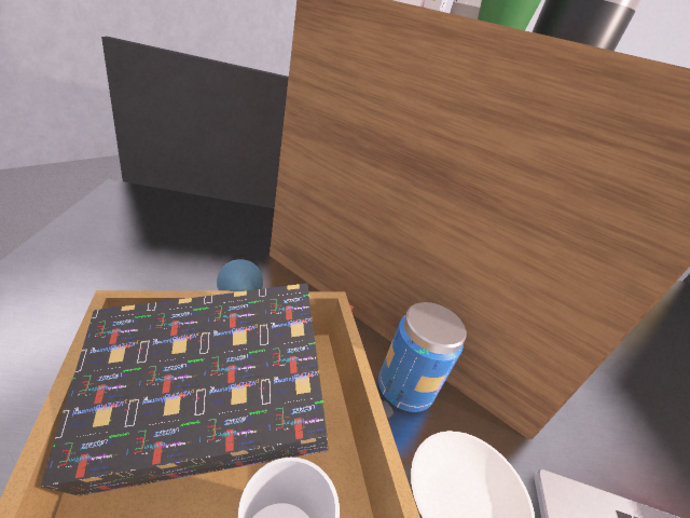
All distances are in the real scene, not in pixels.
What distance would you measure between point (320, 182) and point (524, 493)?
44.4 centimetres

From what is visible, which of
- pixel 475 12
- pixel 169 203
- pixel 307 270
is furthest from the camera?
pixel 169 203

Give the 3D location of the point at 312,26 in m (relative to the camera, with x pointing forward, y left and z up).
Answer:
(0.455, 0.041, 0.287)

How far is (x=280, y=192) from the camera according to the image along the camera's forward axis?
59.5cm

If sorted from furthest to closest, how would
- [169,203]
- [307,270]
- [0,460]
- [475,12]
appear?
[169,203] > [307,270] > [475,12] > [0,460]

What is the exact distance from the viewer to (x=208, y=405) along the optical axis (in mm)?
310

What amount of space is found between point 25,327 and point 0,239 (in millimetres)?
1770

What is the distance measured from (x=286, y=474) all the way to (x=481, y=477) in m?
0.230

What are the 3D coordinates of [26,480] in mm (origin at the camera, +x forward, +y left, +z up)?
(266, 230, -160)

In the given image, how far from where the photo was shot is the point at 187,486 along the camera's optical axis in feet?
1.138

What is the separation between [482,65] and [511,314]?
0.874 ft

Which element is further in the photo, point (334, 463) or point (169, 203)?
point (169, 203)

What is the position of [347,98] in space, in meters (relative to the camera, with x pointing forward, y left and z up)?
(0.459, -0.003, 0.199)

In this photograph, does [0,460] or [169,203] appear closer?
[0,460]

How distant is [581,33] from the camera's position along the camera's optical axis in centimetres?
37.3

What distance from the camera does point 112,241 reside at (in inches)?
24.28

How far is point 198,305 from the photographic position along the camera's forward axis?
371 mm

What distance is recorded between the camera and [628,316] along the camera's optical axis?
1.157 feet

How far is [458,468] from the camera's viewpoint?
41.3cm

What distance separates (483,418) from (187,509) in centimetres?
35.5

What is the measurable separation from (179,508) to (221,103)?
0.706 metres

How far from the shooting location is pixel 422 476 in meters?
0.391

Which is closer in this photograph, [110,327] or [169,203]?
[110,327]
